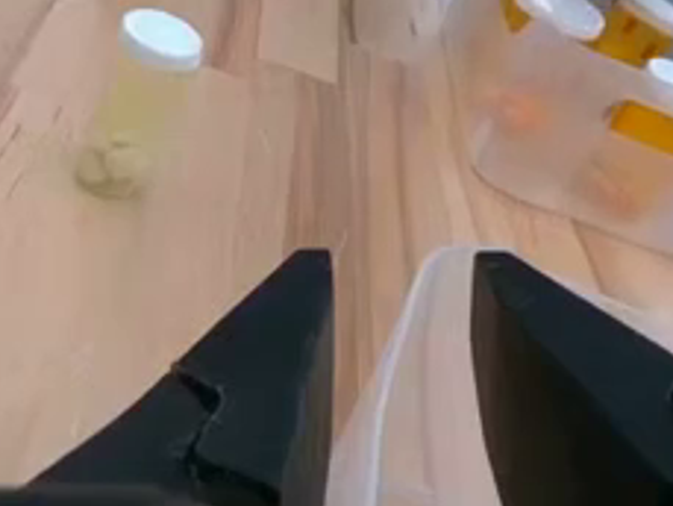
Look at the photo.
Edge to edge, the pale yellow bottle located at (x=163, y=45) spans 0.025 m.
